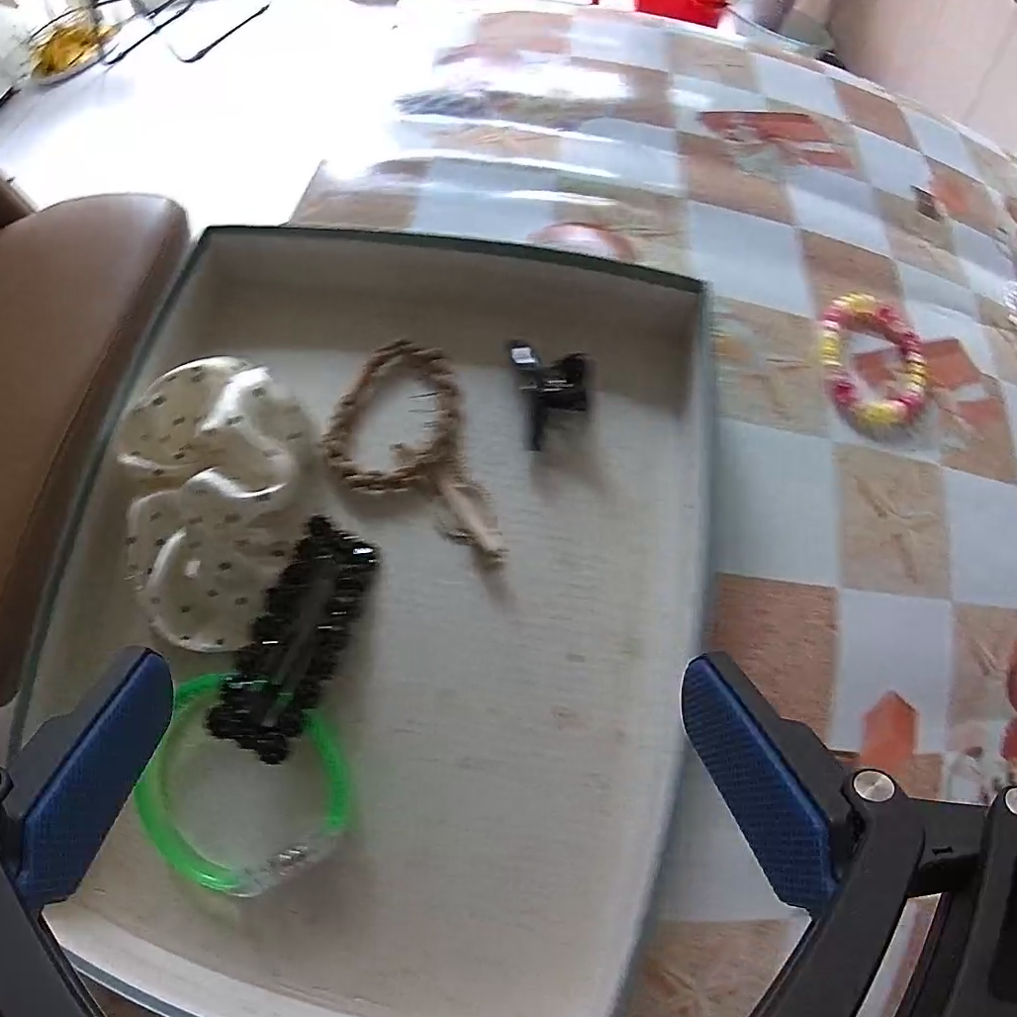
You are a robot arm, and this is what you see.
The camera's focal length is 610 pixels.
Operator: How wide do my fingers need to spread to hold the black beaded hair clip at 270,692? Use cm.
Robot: 2.8 centimetres
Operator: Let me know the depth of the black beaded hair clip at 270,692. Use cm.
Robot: 16.9 centimetres
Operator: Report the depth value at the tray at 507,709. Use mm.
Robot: 188 millimetres
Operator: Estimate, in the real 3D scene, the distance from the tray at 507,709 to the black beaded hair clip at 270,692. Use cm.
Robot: 7.6 centimetres
